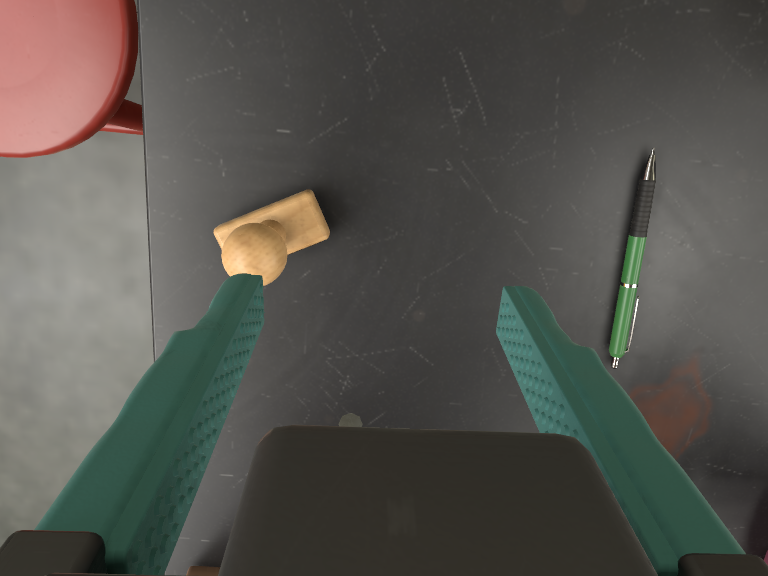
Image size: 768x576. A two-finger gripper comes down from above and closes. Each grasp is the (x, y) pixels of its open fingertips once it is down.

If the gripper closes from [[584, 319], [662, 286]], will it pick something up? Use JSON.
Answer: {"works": true}

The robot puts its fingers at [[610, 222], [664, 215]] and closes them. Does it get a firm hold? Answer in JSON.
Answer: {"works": true}

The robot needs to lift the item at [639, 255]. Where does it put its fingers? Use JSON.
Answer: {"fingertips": [[604, 263], [653, 264]]}

